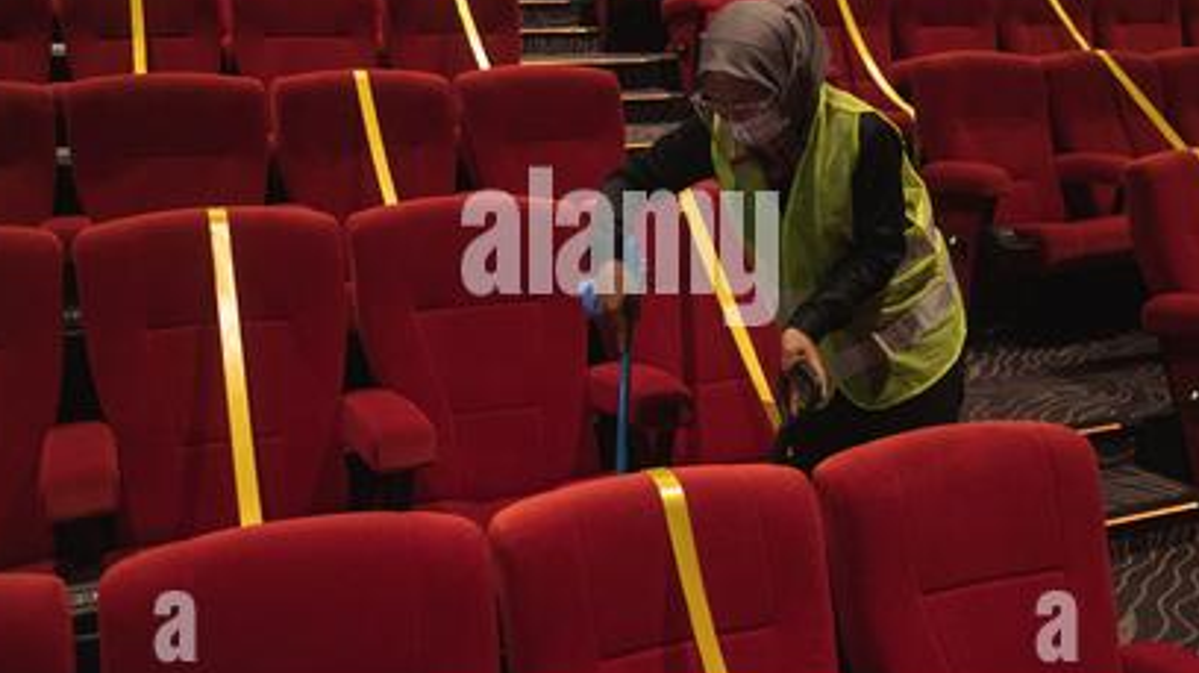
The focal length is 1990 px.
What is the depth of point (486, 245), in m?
4.113
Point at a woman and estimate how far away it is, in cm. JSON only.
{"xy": [827, 230], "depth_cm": 353.2}
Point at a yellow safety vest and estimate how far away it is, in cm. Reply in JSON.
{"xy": [827, 230], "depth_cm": 353.2}
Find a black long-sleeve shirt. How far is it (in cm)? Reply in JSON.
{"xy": [868, 213], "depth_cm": 347.1}
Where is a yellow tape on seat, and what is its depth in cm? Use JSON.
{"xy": [233, 371], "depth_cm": 389.4}
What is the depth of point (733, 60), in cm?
335.6
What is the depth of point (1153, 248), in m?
4.930
